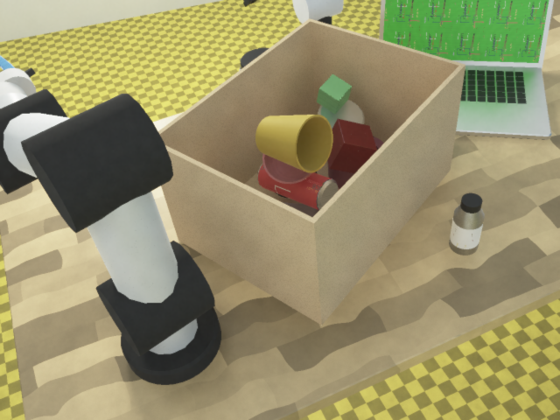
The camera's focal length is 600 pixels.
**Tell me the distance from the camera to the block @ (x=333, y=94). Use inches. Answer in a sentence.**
In this image, the depth of the block @ (x=333, y=94) is roughly 40.9 inches.

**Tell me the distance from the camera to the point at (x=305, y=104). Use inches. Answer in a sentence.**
In this image, the depth of the point at (x=305, y=104) is roughly 46.0 inches.

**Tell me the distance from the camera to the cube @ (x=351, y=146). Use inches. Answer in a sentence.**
In this image, the depth of the cube @ (x=351, y=146) is roughly 38.3 inches.

